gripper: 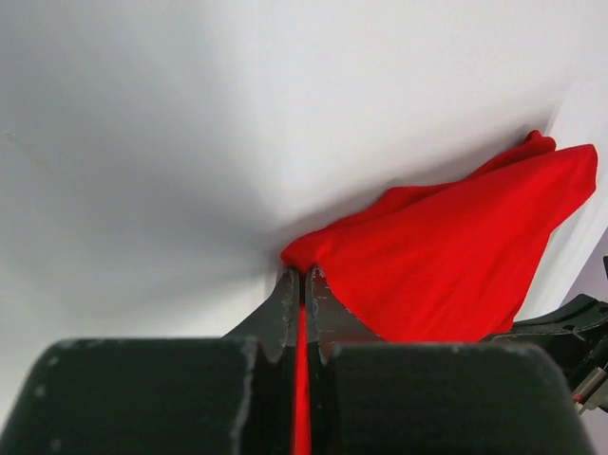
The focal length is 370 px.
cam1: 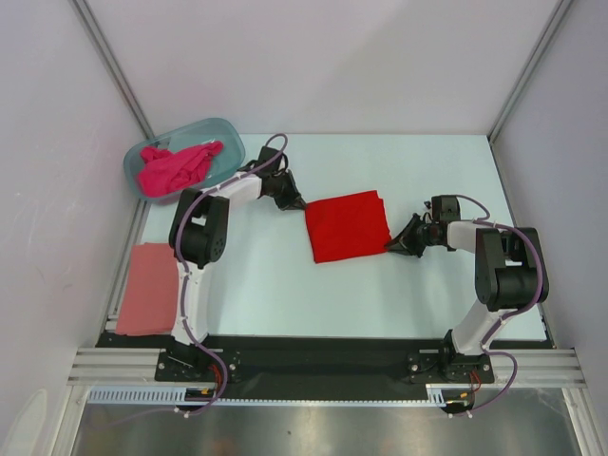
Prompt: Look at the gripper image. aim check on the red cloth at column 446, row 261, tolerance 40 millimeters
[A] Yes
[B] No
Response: B

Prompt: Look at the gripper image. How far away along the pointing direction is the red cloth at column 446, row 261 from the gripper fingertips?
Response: 28 millimeters

